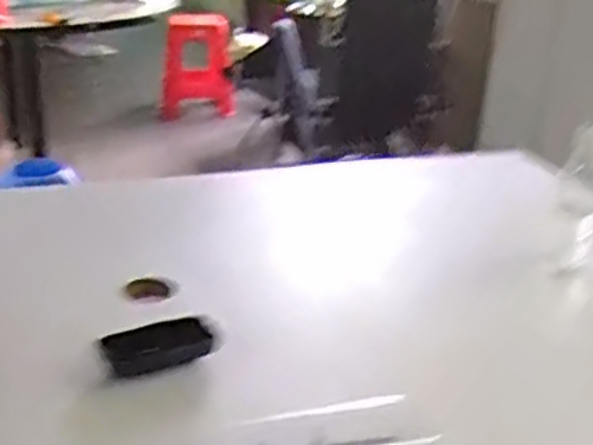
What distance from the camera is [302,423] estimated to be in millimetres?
614

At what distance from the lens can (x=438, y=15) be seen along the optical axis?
7.613ft

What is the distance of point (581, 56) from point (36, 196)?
1.52 meters

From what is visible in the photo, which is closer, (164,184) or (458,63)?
(164,184)

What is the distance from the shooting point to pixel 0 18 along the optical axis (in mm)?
2254

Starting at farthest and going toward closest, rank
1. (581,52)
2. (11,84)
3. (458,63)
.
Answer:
(11,84)
(458,63)
(581,52)

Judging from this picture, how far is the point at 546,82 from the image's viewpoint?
6.903ft

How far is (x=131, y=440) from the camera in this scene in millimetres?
613

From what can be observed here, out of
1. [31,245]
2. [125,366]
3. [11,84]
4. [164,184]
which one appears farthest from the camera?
[11,84]

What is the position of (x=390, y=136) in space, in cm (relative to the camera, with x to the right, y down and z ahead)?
(29.5, -26.7, 247.4)

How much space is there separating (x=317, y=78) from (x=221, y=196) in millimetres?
1426

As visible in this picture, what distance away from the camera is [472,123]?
2478 millimetres

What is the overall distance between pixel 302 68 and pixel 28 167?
0.91 metres

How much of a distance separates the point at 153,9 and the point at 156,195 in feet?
5.23

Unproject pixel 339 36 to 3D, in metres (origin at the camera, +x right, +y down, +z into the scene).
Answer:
(0.129, -0.557, 2.368)

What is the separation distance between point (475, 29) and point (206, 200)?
1444 millimetres

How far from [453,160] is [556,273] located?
295 mm

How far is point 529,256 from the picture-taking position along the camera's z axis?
977 mm

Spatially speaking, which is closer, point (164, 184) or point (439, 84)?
point (164, 184)

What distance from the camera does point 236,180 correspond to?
123.3cm

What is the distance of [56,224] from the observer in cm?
107.9

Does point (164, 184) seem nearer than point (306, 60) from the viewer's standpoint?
Yes

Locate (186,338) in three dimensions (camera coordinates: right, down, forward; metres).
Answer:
(-0.103, 0.109, 0.733)
